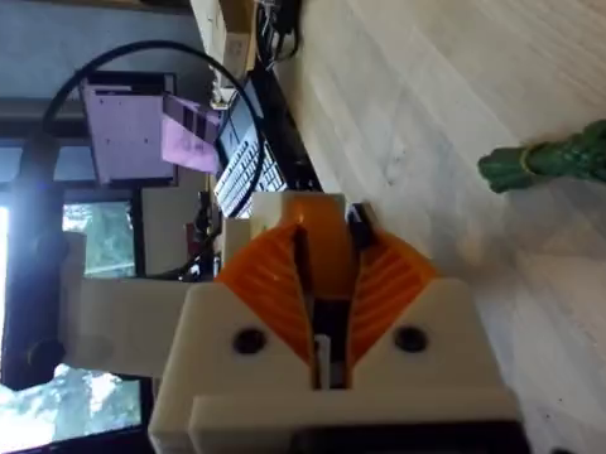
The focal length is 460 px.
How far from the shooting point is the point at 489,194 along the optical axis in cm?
33.7

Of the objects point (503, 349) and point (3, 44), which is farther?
point (3, 44)

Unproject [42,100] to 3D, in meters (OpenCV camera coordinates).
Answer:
(-1.368, -0.669, 2.469)

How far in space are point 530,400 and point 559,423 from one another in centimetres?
2.3

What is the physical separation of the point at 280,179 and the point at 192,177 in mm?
1965

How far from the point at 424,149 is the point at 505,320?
0.548ft

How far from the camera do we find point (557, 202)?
0.921 feet

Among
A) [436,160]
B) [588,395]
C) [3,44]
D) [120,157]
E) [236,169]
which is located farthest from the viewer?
[3,44]

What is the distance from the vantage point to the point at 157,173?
213.6cm

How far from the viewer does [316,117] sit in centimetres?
65.8

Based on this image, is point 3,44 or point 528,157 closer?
point 528,157

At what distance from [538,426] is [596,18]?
25.5cm

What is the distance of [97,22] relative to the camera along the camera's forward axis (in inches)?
94.83

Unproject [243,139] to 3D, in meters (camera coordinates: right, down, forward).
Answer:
(-0.114, -0.168, 0.884)

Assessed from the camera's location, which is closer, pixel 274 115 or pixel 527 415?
pixel 527 415

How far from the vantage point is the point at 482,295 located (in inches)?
13.62

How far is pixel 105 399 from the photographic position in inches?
101.26

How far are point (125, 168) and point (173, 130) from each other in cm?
28.1

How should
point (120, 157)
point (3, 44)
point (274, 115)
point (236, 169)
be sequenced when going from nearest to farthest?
point (274, 115)
point (236, 169)
point (120, 157)
point (3, 44)

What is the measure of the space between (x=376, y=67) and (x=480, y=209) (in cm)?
22.0

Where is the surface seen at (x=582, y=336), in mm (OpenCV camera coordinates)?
(165, 65, 268)

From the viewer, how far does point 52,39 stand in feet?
7.763

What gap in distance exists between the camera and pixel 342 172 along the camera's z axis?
0.579 metres
